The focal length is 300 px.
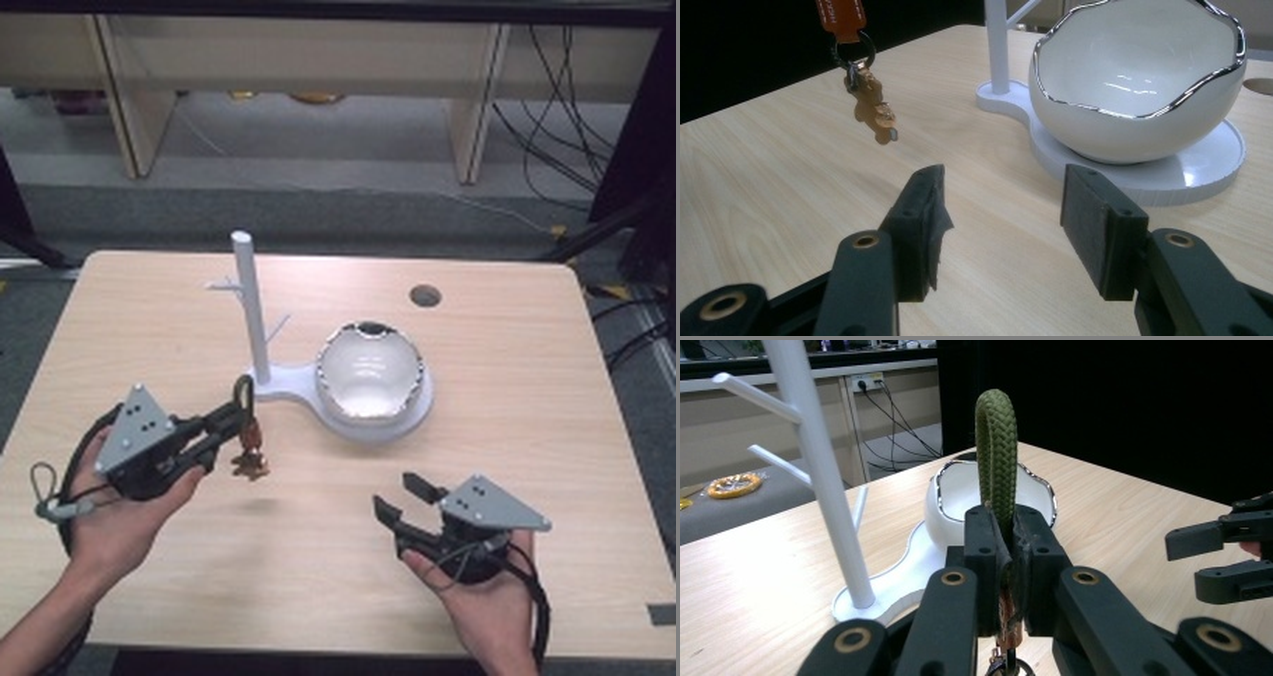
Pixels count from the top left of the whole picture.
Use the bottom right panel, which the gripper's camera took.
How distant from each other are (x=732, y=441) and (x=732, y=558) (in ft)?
3.79

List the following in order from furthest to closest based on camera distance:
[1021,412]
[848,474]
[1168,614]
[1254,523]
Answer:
[848,474] > [1021,412] > [1168,614] > [1254,523]

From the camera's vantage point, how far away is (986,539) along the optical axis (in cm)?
8.5

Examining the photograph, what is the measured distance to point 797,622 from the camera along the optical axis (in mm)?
282

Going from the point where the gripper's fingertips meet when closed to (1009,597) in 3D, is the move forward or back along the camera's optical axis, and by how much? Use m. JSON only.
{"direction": "back", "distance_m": 0.026}

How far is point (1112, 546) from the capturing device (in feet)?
1.24

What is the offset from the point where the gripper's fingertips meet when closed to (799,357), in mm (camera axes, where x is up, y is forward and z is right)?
(95, 61, -112)

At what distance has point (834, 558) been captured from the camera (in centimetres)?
36.1

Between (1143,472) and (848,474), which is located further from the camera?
(848,474)

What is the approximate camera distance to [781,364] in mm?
171

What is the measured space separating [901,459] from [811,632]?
5.544 feet

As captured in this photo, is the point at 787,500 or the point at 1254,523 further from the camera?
the point at 787,500

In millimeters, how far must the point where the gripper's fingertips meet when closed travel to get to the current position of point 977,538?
29

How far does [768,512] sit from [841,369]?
2.736ft

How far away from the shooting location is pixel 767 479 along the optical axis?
192.4 centimetres

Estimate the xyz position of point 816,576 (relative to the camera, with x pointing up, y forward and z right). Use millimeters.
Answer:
(-75, 335, -178)

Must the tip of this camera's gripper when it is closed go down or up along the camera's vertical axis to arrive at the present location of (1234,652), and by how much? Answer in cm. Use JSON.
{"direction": "down", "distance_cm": 1.7}

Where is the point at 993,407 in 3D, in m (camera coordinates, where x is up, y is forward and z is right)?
(0.030, 0.091, 0.005)

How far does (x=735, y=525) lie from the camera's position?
4.845 feet

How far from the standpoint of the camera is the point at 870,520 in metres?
0.43

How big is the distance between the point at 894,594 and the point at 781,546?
0.622 ft

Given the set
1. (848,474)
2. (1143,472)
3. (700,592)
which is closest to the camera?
(700,592)

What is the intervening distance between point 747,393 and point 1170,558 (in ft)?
0.99

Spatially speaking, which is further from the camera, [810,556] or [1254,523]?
[810,556]

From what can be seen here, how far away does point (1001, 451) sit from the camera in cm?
9.3

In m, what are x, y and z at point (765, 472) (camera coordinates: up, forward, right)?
(0.238, 1.992, -1.392)

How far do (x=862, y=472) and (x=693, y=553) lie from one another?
1365 mm
